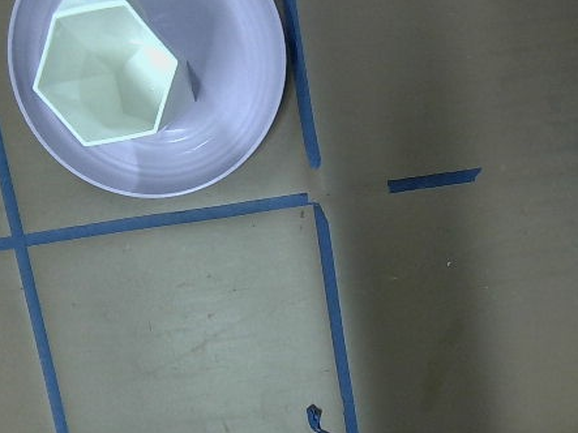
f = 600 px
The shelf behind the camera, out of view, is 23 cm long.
Find the real distance, not the image one, between the surface at column 499, row 76 and the plate near column 227, row 71. [centimetres] Just the number.
Answer: 20.8
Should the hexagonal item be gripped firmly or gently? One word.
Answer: Gently
Camera-to-surface at column 409, row 142 range (centimetres)? Just the number.
Answer: 46.8
How far apart, point to point, are the cup near column 105, row 76 and the surface at column 77, row 8 (centimetres)? Just the number.
Answer: 9.2
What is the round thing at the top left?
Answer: A pale lavender plate
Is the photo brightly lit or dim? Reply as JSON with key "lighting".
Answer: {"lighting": "dim"}
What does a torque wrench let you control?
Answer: It lets you control how tightly a bolt or nut is turned.
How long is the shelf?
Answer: The shelf is 23 cm long.
